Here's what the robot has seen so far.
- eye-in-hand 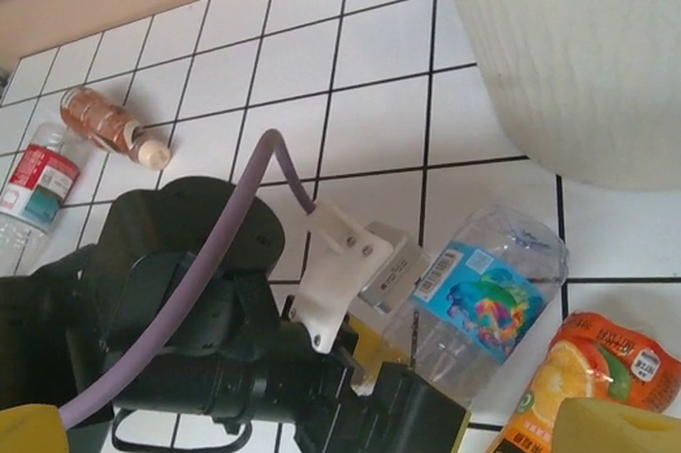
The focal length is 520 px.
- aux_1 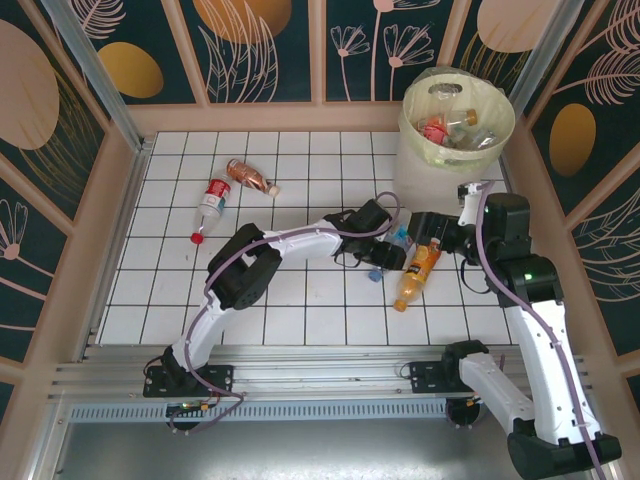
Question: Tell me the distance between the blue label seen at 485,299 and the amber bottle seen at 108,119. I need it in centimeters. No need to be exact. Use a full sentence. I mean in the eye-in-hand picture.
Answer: The direct distance between the blue label seen at 485,299 and the amber bottle seen at 108,119 works out to 46 centimetres.

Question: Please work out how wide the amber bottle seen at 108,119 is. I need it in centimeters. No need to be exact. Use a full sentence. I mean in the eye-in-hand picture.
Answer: From the image, the width of the amber bottle seen at 108,119 is estimated at 5 centimetres.

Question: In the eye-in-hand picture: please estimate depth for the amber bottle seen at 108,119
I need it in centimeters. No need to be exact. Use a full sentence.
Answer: Relative to the camera, the amber bottle seen at 108,119 sits at a depth of 58 centimetres.

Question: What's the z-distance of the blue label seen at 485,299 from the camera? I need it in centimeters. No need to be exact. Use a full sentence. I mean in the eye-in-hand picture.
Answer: Relative to the camera, the blue label seen at 485,299 sits at a depth of 29 centimetres.

